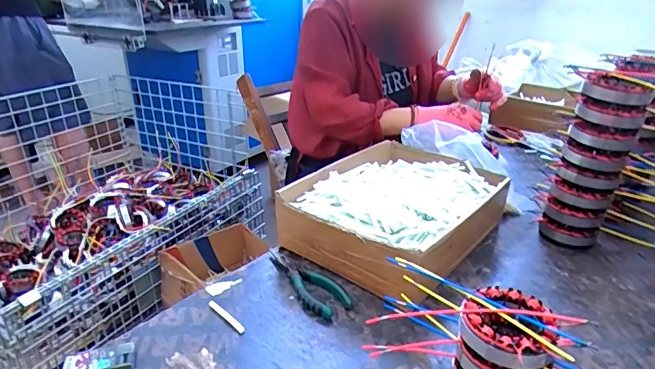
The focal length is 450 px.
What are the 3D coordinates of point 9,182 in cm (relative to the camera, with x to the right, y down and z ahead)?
(-104.6, -0.5, 147.1)

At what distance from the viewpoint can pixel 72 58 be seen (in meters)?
2.009

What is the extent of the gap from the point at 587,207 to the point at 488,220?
151 millimetres

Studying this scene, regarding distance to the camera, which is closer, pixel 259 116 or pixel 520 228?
pixel 520 228

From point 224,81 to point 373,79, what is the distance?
1.232m

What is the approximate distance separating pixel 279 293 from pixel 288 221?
0.109 metres

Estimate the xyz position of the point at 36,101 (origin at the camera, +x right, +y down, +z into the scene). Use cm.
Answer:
(-94.3, -26.9, 145.0)

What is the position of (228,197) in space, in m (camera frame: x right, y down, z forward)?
(-0.303, 0.040, 1.369)

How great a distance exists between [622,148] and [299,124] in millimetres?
700

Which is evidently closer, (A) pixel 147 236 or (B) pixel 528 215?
(B) pixel 528 215

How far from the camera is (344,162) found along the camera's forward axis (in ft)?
2.477

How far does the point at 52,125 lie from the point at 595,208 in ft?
5.166

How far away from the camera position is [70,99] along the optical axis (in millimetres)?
1536

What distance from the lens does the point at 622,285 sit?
62.5cm

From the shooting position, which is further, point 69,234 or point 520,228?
point 69,234

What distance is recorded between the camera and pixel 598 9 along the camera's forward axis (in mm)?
1721

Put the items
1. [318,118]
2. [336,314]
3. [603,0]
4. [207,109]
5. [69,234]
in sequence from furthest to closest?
[603,0] → [207,109] → [69,234] → [318,118] → [336,314]

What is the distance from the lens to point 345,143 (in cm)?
102.4

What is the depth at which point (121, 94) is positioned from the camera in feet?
5.359

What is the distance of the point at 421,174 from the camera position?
0.766 metres

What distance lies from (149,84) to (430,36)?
3.126 ft

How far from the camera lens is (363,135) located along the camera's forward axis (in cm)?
95.3

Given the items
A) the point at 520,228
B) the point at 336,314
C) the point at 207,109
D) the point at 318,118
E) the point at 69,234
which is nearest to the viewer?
the point at 336,314
